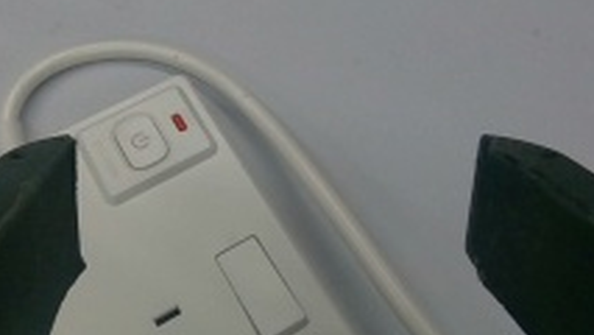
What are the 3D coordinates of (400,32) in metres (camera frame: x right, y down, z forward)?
(0.041, -0.055, 0.250)

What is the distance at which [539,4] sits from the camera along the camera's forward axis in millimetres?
262

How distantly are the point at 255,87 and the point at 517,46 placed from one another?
10.7cm

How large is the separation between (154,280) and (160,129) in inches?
1.91

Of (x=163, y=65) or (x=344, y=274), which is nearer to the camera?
(x=344, y=274)

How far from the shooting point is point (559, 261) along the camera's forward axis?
8.5 centimetres

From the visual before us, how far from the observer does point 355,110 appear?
232 mm

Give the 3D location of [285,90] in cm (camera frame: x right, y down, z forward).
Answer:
(-0.5, -2.9, 23.2)

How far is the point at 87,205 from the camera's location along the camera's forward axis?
17.9 cm

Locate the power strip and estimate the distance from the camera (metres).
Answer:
(216, 294), 0.171 metres

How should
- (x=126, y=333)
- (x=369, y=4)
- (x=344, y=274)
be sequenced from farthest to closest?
(x=369, y=4), (x=344, y=274), (x=126, y=333)

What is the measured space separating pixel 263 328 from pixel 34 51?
144 millimetres

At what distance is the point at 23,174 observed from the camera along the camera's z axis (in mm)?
82

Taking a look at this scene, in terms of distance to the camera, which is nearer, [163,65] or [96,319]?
[96,319]

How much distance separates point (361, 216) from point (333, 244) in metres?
0.01

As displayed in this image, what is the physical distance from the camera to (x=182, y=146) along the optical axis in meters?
0.19

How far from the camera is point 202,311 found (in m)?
0.17

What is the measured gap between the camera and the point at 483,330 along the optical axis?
202 mm
